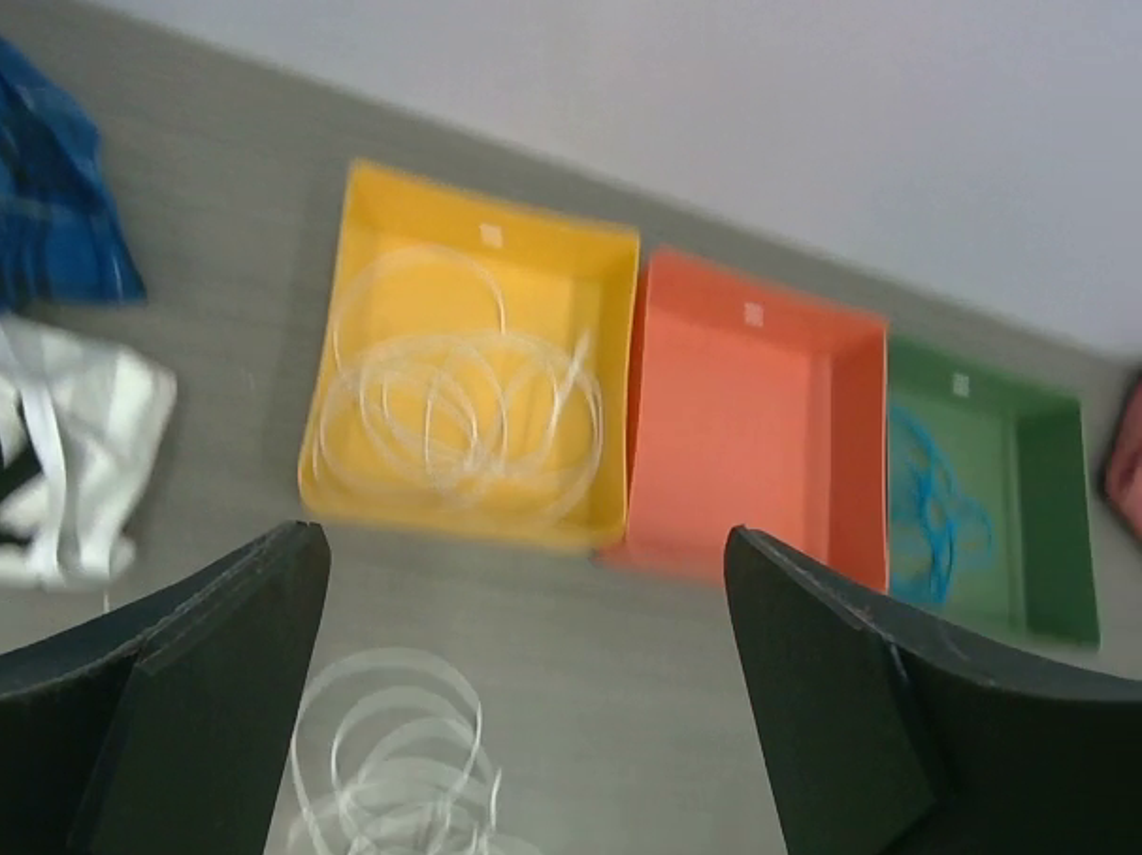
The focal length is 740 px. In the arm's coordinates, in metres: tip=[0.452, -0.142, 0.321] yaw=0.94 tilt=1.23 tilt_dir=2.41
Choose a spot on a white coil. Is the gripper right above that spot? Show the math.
White coil: pixel (402, 823)
Where the gripper would land: (372, 654)
Offset right in the image ~ 0.023 m
Offset up in the image ~ -0.089 m
Image right, in the arm's axes = (cos(yaw), sin(yaw)) = (cos(0.94), sin(0.94)) = (0.590, 0.808)
Image up, in the arm's axes = (-sin(yaw), cos(yaw)) = (-0.808, 0.590)
Move = offset right * image right + offset up * image up = 0.023 * (0.590, 0.808) + (-0.089) * (-0.808, 0.590) = (0.085, -0.034) m
Goal = tip + move = (0.452, -0.142) + (0.085, -0.034) = (0.537, -0.176) m
Length of the move = sqrt(0.085**2 + (-0.034)**2) = 0.092 m
Lined up (within 0.02 m)? 0.092 >= 0.02, so no
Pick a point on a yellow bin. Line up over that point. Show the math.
Yellow bin: pixel (470, 409)
Where the gripper would land: (372, 654)
Offset right in the image ~ 0.049 m
Offset up in the image ~ 0.152 m
Image right, in the arm's axes = (cos(yaw), sin(yaw)) = (cos(0.94), sin(0.94)) = (0.590, 0.808)
Image up, in the arm's axes = (-sin(yaw), cos(yaw)) = (-0.808, 0.590)
Move = offset right * image right + offset up * image up = 0.049 * (0.590, 0.808) + 0.152 * (-0.808, 0.590) = (-0.094, 0.129) m
Goal = tip + move = (0.452, -0.142) + (-0.094, 0.129) = (0.358, -0.013) m
Length of the move = sqrt((-0.094)**2 + 0.129**2) = 0.160 m
Lined up before the move (within 0.02 m)? 0.160 >= 0.02, so no
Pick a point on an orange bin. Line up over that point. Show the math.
Orange bin: pixel (758, 377)
Where the gripper would land: (372, 654)
Offset right in the image ~ 0.266 m
Offset up in the image ~ 0.205 m
Image right, in the arm's axes = (cos(yaw), sin(yaw)) = (cos(0.94), sin(0.94)) = (0.590, 0.808)
Image up, in the arm's axes = (-sin(yaw), cos(yaw)) = (-0.808, 0.590)
Move = offset right * image right + offset up * image up = 0.266 * (0.590, 0.808) + 0.205 * (-0.808, 0.590) = (-0.009, 0.336) m
Goal = tip + move = (0.452, -0.142) + (-0.009, 0.336) = (0.443, 0.194) m
Length of the move = sqrt((-0.009)**2 + 0.336**2) = 0.336 m
Lined up before the move (within 0.02 m)? 0.336 >= 0.02, so no
